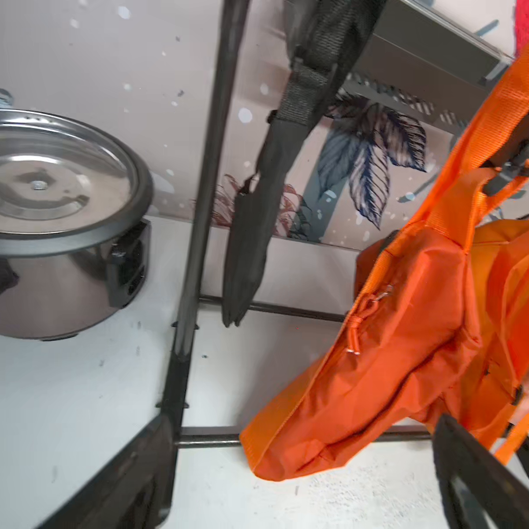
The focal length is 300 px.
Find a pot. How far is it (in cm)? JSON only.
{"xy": [18, 195], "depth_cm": 28.1}
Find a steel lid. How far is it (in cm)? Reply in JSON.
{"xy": [3, 171], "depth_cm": 29.4}
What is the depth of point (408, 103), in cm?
36.7
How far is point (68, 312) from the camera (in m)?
0.32
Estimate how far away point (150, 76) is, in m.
0.44
